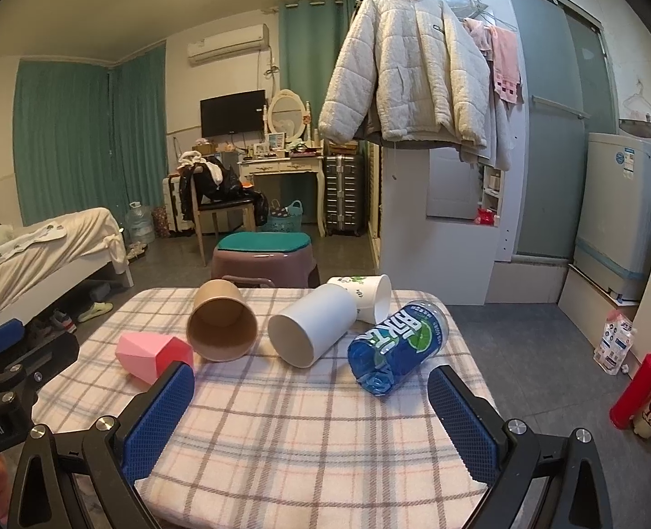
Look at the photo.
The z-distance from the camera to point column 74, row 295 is 138cm.
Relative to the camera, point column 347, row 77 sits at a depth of 84cm.
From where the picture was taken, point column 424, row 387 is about 27cm away.
